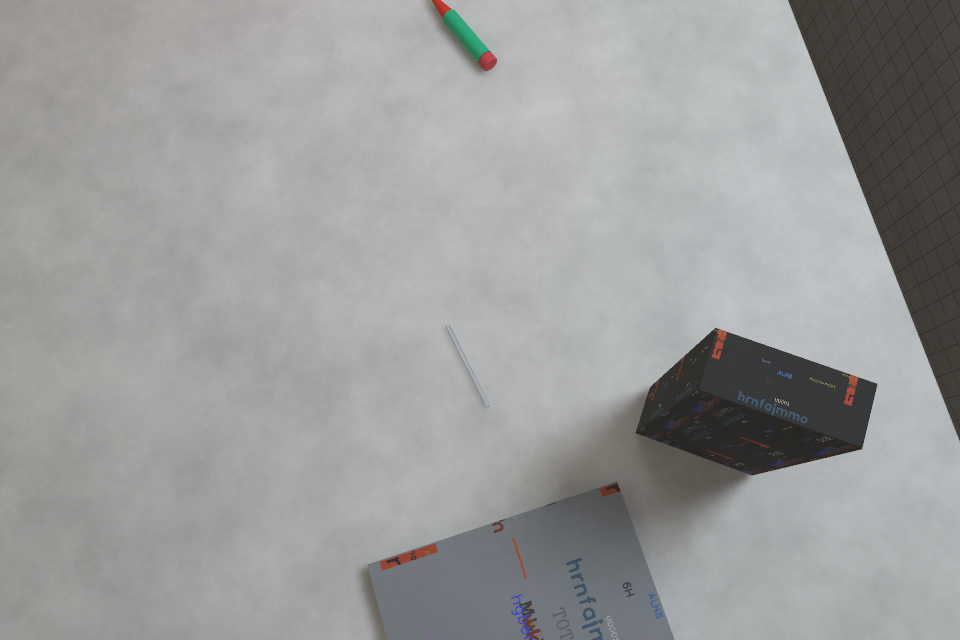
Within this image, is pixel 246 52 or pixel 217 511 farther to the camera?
pixel 246 52

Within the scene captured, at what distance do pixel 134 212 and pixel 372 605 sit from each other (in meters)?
0.39

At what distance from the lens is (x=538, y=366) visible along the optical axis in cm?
63.7

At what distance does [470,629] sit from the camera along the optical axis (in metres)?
0.57

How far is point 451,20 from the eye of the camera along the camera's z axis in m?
0.71

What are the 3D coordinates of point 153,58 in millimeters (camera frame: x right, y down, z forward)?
(-298, -239, 715)

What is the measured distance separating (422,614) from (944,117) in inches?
36.59

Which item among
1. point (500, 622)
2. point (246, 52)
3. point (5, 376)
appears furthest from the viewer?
point (246, 52)

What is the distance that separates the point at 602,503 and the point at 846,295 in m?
0.27

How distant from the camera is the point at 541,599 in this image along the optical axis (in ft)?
1.89

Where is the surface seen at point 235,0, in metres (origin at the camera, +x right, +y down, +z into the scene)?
(-0.228, -0.299, 0.732)

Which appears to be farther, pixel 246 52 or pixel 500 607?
pixel 246 52

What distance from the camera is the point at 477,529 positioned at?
589 mm

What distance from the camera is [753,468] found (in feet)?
1.92

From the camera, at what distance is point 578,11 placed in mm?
728

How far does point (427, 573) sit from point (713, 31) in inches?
21.24

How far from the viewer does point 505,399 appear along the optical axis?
2.065 feet
